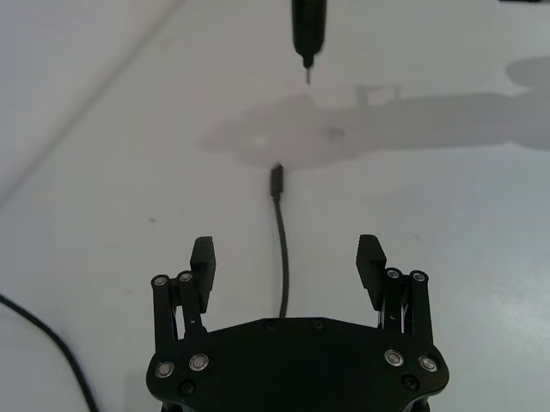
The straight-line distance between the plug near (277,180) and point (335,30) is 232 mm.
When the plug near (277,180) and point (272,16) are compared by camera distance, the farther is point (272,16).
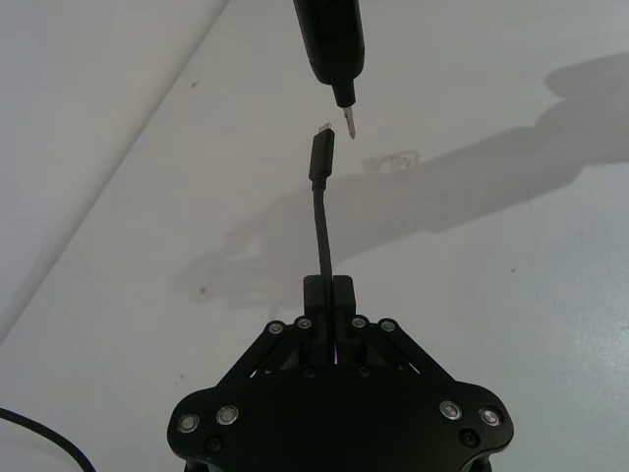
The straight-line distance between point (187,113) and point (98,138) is 105 mm.
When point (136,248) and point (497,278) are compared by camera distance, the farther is point (136,248).
